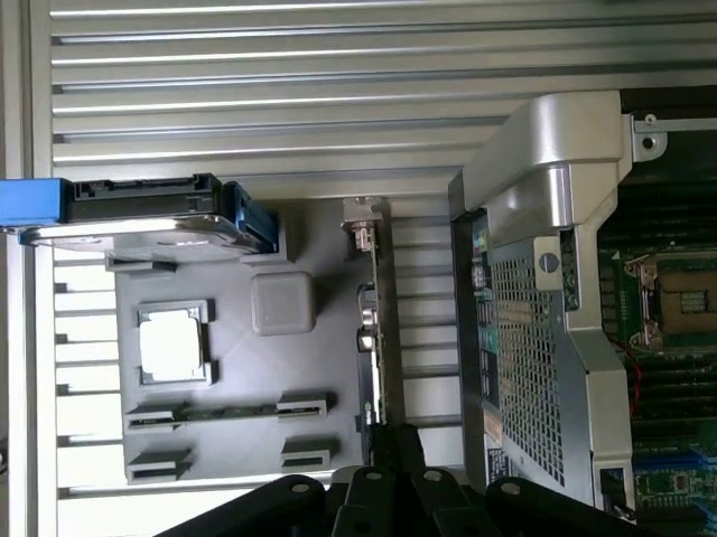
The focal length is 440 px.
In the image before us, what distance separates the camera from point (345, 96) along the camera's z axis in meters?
0.359

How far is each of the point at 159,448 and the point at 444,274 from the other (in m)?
0.259

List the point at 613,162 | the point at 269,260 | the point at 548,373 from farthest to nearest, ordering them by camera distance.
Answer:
the point at 269,260 → the point at 548,373 → the point at 613,162

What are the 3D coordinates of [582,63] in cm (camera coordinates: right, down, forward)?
(18.7, -17.5, 36.3)

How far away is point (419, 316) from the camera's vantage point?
35.1cm

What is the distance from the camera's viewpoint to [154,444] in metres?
0.337

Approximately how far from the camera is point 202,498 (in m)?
0.342

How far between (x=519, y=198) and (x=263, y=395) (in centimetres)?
23.4

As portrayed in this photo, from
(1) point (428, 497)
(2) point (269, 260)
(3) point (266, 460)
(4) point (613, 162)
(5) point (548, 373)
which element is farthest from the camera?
(3) point (266, 460)

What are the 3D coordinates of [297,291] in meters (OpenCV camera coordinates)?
(-0.028, 0.008, 0.203)

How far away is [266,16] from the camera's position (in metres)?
0.361

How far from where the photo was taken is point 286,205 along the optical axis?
350mm

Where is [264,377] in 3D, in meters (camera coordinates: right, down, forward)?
(-0.072, 0.081, 0.341)

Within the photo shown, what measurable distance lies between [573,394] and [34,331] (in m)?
0.385

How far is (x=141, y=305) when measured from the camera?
1.090ft

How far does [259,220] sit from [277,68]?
166 millimetres

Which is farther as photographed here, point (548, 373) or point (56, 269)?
point (56, 269)

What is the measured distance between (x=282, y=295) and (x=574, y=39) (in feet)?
1.109

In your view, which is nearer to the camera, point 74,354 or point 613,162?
point 613,162

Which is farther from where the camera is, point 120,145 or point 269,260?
point 120,145

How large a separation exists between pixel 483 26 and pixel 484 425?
32.3 centimetres

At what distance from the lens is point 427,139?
14.06 inches

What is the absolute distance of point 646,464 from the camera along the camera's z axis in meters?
0.325
